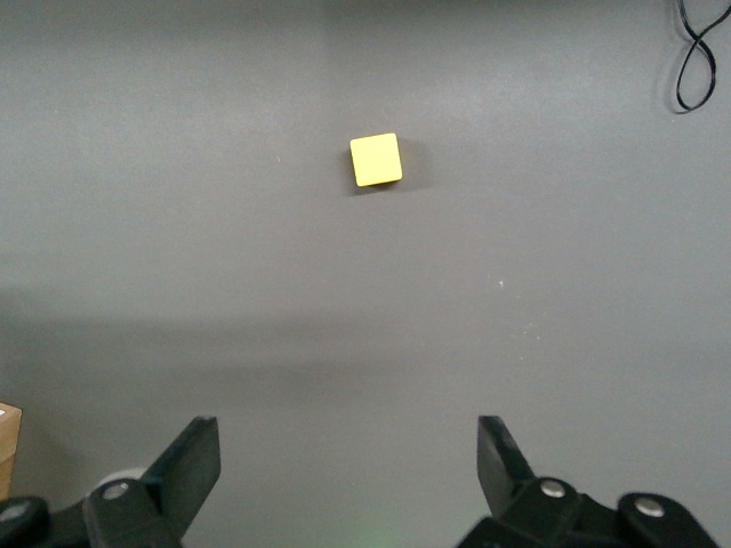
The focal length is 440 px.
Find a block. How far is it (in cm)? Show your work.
Location: (377, 160)
Endpoints: (372, 135), (380, 183)
Size in the image = sqrt((380 - 372)^2 + (183 - 135)^2) = 49 px
Physical size ≈ 5.0 cm
Depth = focal length * physical size / size in the image = 440 * 5.0 / 49 = 44.9 cm
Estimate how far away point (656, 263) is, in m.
0.519
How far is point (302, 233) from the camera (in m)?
0.545
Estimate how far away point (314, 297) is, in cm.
56.1
